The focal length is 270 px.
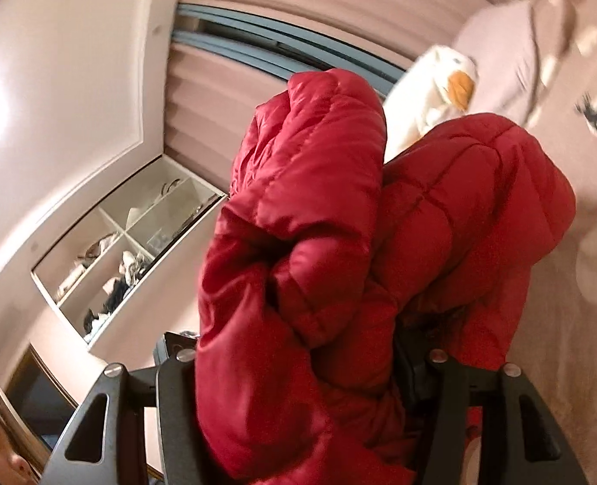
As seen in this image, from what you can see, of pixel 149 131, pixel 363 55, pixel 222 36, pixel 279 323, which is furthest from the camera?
pixel 149 131

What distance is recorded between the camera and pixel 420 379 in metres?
0.07

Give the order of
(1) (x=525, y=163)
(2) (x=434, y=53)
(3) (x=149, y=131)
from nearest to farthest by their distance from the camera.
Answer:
(1) (x=525, y=163) → (2) (x=434, y=53) → (3) (x=149, y=131)

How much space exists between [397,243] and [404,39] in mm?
1382

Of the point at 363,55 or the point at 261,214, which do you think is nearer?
the point at 261,214

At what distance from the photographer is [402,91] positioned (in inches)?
27.61

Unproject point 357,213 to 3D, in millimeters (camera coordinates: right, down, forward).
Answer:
(16, -8, 71)

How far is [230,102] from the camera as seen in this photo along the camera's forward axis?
165.8cm

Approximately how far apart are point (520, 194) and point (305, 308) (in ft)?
0.37

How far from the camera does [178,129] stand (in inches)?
79.12

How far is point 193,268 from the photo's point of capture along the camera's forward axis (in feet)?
6.53

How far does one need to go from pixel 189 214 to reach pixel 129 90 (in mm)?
1128

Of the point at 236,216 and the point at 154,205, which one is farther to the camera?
the point at 154,205

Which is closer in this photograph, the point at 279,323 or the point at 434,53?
the point at 279,323

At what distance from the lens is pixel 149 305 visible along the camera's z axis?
1676 mm

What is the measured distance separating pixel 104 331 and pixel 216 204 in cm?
131.3

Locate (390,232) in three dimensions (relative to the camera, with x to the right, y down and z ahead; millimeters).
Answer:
(31, -3, 87)

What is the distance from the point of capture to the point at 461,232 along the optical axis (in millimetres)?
89

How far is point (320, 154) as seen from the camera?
3.04 inches

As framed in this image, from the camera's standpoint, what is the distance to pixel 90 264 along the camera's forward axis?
1480mm

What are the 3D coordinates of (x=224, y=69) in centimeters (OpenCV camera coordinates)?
(-51.5, -115.9, 146.7)

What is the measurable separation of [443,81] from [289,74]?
101.7 cm
